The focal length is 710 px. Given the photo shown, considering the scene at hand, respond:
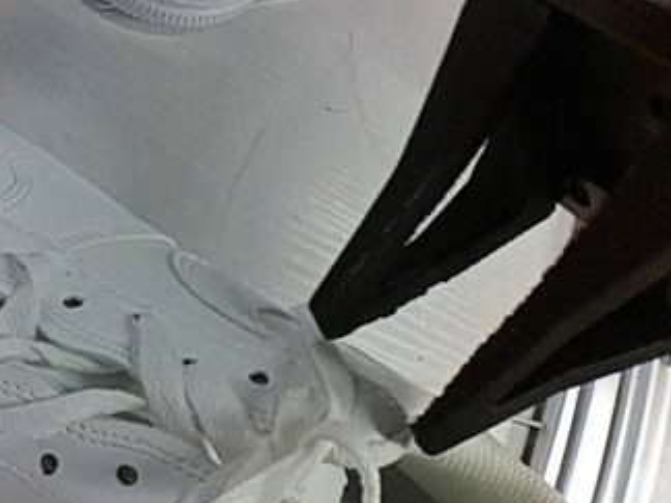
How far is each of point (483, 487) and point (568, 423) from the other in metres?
0.152

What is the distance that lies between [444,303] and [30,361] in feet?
0.646

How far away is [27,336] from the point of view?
120 mm

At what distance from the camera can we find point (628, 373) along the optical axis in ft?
1.095

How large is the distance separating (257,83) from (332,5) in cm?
5.6

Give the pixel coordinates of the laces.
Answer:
[71,402]

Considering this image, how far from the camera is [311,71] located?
269 mm

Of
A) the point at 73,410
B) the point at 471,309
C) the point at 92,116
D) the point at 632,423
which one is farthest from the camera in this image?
the point at 632,423

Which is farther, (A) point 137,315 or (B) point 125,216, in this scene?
(B) point 125,216

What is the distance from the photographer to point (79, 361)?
0.122m

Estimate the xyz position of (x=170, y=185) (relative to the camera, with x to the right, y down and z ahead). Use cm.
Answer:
(-5.5, -2.2, 23.0)

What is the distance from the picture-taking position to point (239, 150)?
0.246 metres

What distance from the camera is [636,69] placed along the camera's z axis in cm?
12.6

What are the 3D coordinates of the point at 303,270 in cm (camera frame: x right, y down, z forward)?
(-1.1, 0.7, 25.3)

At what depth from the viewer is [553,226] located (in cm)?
33.7

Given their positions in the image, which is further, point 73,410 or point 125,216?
point 125,216

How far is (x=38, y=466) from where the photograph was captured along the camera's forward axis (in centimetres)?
11.6

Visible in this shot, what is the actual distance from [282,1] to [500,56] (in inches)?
5.95
